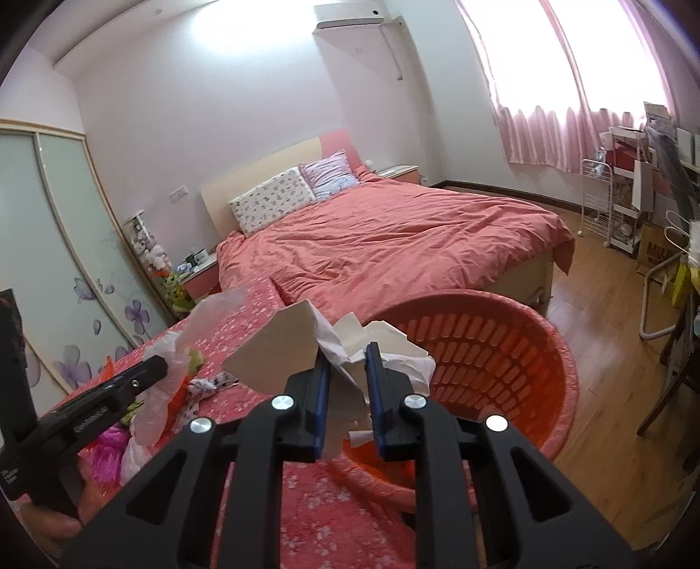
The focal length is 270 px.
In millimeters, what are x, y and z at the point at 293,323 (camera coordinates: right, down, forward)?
(-26, 17, 124)

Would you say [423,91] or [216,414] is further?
[423,91]

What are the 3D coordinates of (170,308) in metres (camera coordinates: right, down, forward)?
(-1.816, 0.224, 2.305)

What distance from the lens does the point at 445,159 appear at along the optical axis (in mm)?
2890

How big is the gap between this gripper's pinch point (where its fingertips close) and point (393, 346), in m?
0.034

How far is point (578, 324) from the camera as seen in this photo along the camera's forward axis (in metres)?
0.933

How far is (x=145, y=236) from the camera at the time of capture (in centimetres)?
185.9

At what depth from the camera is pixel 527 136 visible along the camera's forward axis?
67.28 inches

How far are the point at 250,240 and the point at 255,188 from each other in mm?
510

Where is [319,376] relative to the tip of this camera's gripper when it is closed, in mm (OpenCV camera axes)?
(-12, -4, -35)

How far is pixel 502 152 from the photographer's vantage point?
2.107m

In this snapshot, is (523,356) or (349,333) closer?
(349,333)

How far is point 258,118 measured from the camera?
2.063 m

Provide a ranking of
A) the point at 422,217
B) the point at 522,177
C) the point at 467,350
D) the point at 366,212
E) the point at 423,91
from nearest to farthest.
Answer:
the point at 467,350, the point at 422,217, the point at 366,212, the point at 522,177, the point at 423,91

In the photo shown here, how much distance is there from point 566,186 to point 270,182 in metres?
2.615

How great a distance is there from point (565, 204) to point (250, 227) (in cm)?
277.9

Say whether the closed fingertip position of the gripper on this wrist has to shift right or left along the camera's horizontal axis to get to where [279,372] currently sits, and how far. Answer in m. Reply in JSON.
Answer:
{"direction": "left", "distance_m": 0.037}

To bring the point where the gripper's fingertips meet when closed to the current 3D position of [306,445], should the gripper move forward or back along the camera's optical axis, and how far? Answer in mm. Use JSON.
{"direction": "back", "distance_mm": 66}

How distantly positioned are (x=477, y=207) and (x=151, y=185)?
2614mm

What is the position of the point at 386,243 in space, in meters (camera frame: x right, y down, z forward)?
(0.162, -0.183, 1.135)

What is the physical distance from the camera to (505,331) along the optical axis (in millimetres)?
313

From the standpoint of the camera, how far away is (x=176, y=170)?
6.347 ft

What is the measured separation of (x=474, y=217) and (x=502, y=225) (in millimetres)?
160

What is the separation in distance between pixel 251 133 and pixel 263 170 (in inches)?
16.06

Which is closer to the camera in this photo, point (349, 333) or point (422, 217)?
point (349, 333)

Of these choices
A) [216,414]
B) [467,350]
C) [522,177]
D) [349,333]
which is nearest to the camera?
[349,333]

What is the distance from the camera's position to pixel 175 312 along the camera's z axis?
2320mm
